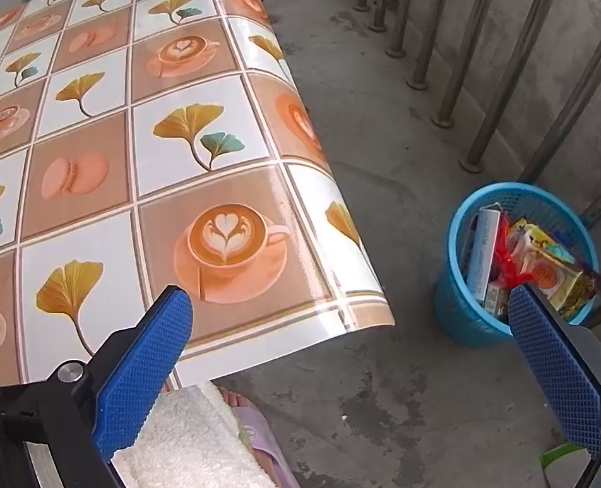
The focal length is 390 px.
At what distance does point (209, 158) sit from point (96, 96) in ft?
0.483

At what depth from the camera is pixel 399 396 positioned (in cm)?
64.3

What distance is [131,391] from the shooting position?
7.8 centimetres

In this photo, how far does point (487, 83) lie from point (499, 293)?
0.637 metres

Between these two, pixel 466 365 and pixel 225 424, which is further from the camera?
pixel 466 365

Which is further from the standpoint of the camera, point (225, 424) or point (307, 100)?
point (307, 100)

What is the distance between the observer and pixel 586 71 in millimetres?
430

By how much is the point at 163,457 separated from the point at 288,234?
0.175m

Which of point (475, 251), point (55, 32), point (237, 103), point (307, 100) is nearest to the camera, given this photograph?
point (237, 103)

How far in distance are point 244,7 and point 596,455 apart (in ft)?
1.491

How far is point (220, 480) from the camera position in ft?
0.782

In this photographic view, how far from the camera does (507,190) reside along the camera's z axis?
1.856 ft

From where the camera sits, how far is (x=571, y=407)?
6.6 cm

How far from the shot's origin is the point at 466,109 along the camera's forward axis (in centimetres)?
96.4

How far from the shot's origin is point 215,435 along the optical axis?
0.277 m

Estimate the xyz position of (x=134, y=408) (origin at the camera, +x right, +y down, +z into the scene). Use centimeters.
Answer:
(-3.9, 3.9, 7.9)

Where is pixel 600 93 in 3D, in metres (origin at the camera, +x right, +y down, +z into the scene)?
(0.573, -0.271, 0.537)

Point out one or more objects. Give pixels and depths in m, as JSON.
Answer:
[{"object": "blue bin", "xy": [516, 267], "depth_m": 0.521}, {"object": "desk", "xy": [90, 147], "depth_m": 0.266}]
